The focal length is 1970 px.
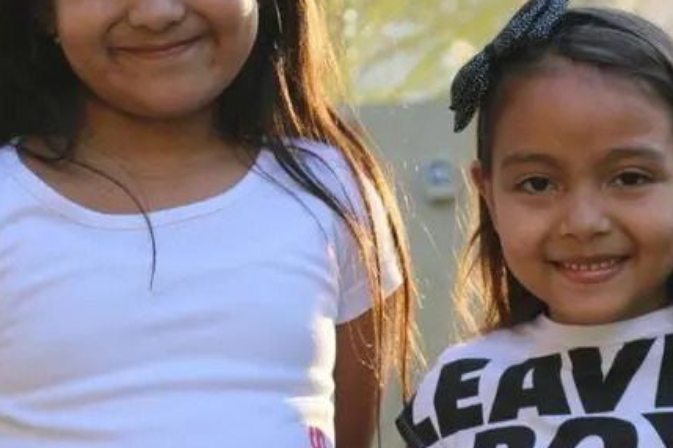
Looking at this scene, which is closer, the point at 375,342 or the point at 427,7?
the point at 375,342

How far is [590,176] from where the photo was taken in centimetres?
214

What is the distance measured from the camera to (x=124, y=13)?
6.98 feet

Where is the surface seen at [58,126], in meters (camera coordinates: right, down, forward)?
(-0.32, -0.11, 2.26)

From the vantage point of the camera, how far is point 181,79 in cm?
217

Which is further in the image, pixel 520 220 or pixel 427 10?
pixel 427 10

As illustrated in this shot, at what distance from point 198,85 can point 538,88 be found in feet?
1.24

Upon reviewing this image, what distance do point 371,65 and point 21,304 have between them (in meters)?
9.03

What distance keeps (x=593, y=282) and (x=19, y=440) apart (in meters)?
0.64

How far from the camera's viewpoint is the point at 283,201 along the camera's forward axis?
2.23m

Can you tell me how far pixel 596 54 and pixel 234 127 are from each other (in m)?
0.44

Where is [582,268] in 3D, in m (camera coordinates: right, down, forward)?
(0.27, 0.05, 2.16)

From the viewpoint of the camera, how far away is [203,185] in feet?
7.29

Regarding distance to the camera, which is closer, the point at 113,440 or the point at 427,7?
the point at 113,440

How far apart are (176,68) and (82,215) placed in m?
0.19

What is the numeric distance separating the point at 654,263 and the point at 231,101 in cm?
55

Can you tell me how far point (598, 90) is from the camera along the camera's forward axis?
84.7 inches

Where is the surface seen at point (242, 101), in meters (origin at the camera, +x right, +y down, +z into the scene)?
(-0.11, -0.15, 2.36)

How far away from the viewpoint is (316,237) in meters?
2.22

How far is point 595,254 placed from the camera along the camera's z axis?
214cm

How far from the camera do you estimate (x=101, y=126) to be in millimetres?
2258
